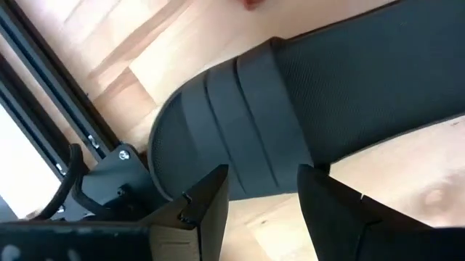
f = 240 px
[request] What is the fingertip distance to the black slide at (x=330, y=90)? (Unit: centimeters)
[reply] 9.1
